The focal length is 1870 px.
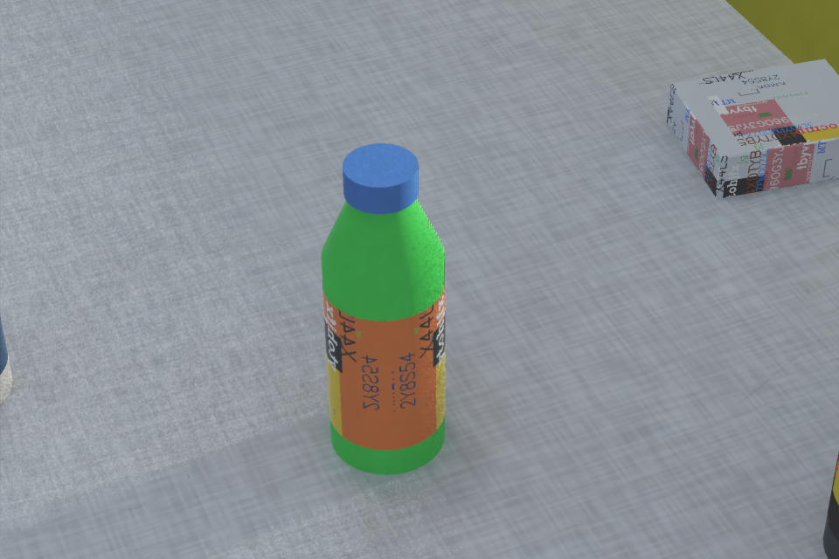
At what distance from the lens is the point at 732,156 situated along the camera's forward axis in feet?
3.098

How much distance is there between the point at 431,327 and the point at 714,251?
8.52 inches

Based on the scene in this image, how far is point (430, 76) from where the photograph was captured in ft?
3.453

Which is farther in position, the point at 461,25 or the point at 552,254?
the point at 461,25

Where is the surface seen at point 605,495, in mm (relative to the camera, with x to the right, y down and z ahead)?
(79, 92, 796)

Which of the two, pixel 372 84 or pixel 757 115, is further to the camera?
pixel 372 84

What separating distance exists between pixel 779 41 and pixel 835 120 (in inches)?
23.12

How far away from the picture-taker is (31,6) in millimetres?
1116

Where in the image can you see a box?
(759,127)

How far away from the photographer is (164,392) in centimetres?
85.0

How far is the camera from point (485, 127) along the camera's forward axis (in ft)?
3.323

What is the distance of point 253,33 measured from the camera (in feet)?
3.576

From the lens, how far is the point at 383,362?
0.766m

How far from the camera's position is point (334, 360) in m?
0.781

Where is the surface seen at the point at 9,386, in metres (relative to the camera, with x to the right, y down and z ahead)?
(-0.187, 0.049, 0.849)

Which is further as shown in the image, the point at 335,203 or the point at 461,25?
the point at 461,25

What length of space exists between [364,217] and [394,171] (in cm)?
2.2

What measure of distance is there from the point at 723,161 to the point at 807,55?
59.2 centimetres
